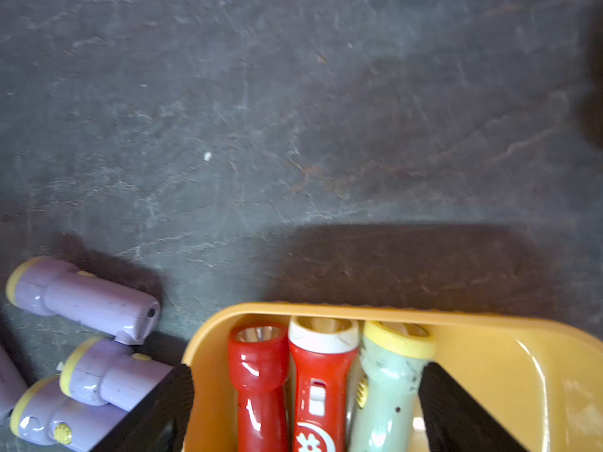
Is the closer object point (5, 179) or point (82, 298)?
point (82, 298)

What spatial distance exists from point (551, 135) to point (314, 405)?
237 millimetres

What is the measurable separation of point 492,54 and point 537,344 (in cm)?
19.2

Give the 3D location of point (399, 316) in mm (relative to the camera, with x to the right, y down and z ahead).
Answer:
(53, 45, 151)

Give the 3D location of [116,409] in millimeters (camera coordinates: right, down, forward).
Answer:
(-150, 139, 230)

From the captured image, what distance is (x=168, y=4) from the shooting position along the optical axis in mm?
271

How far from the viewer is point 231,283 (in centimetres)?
24.2

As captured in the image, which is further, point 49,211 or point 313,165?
point 49,211

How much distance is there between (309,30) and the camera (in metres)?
0.24

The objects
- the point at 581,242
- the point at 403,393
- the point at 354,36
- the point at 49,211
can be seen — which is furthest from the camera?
the point at 49,211

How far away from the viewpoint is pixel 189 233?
0.25m

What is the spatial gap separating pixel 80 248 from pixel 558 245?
0.40 meters

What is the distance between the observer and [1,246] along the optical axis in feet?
0.99

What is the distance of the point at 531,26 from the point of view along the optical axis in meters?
0.20

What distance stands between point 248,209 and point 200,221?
0.05 m

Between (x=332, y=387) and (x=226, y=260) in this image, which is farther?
(x=226, y=260)

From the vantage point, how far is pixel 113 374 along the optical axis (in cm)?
22.1

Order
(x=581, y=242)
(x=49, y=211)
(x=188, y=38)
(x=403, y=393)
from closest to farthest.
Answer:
(x=403, y=393), (x=581, y=242), (x=188, y=38), (x=49, y=211)

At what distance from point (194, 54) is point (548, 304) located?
1.123ft

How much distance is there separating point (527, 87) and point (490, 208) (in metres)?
0.09

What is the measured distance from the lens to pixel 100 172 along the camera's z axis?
0.913 ft

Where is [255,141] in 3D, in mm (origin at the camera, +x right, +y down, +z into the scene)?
(-40, -68, 245)

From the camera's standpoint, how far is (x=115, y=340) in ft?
0.73
